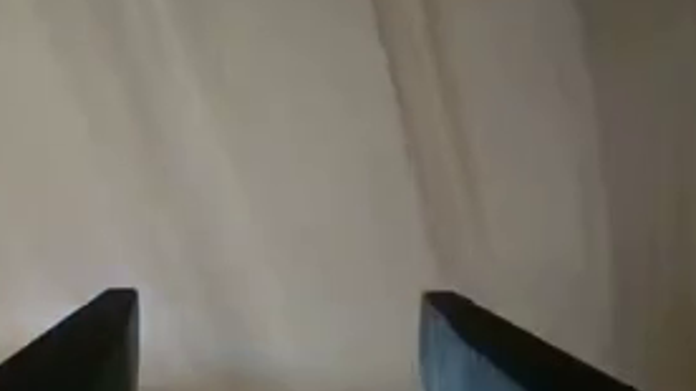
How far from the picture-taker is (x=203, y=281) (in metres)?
0.20

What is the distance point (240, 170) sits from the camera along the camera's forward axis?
0.17 meters

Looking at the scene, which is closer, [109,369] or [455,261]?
[109,369]

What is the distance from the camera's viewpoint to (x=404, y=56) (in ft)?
0.48

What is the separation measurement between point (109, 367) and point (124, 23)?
103mm

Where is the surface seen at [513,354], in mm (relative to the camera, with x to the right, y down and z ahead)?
(17, 16, 88)

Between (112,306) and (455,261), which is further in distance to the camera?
(455,261)

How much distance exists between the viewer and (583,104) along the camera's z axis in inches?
5.46

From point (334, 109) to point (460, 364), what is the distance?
0.07 m

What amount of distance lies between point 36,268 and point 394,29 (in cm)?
13.3

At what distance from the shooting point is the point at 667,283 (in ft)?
0.49

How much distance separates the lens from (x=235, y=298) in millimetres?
197

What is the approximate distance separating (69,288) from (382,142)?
0.368 feet

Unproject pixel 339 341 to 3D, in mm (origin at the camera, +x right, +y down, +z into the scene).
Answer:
(-3, 34, 190)

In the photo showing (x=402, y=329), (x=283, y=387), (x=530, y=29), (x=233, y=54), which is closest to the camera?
(x=530, y=29)

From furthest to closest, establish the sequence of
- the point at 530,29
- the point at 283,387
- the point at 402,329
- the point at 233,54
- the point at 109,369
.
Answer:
the point at 283,387
the point at 402,329
the point at 233,54
the point at 530,29
the point at 109,369

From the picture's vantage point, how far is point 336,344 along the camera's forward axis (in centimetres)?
19.1

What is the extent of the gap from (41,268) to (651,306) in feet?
0.51

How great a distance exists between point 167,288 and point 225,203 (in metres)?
0.04

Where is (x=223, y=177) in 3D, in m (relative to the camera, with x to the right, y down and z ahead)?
(-0.028, -0.004, 0.177)

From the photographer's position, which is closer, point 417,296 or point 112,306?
point 112,306

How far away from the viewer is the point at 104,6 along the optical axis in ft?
0.54

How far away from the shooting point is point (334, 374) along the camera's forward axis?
0.644 feet
